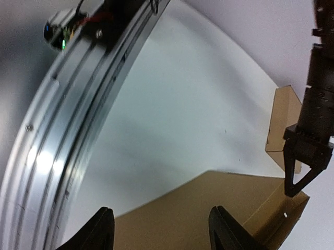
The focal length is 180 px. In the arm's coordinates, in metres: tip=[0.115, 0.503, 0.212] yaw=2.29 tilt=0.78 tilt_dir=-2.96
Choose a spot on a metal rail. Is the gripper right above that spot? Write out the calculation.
Metal rail: at (78, 120)
Where the gripper would land: (105, 178)
Gap right in the image ≈ -0.047 m
Gap up in the image ≈ 0.092 m
Image right, in the arm's axes = (cos(yaw), sin(yaw)) = (cos(2.29), sin(2.29)) = (-0.659, 0.752)
Image up, in the arm's axes = (-sin(yaw), cos(yaw)) = (-0.752, -0.659)
Move = gap right × image right + gap up × image up = -0.047 × (-0.659, 0.752) + 0.092 × (-0.752, -0.659) = (-0.038, -0.096) m
Goal = tip + move = (0.115, 0.503) + (-0.038, -0.096) = (0.077, 0.407) m
Length of the move = √((-0.038)² + (-0.096)²) = 0.103 m
Lined up (within 0.02 m)? 0.103 ≥ 0.02, so no
